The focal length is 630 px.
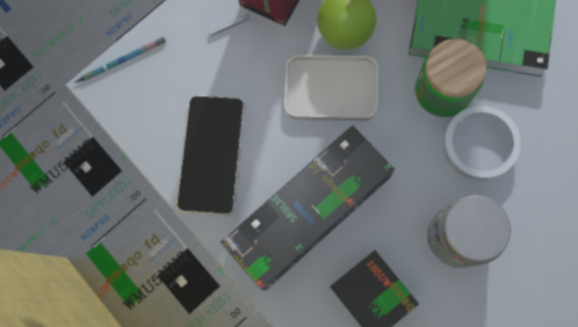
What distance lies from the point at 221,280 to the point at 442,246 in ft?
2.606

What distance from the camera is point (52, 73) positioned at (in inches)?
60.61

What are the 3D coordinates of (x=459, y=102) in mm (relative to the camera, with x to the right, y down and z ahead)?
(203, -73, 756)

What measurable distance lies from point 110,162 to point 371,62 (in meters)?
0.846

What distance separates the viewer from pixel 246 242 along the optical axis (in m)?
0.745

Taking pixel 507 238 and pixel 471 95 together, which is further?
pixel 471 95

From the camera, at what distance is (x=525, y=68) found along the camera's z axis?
2.674ft

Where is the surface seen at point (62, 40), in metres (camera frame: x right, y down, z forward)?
(-0.559, -0.305, 1.556)

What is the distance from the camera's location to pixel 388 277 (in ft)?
2.506

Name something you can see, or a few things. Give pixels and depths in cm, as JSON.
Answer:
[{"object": "book", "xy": [486, 17], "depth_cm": 81.8}, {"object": "pen", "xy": [122, 59], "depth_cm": 86.2}]

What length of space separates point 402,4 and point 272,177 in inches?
11.70

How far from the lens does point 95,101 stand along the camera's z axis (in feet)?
2.826

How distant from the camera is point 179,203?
2.681ft

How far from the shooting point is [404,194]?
80.8cm

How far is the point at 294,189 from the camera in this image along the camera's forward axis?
0.753m

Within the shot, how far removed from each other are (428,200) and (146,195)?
0.830 m
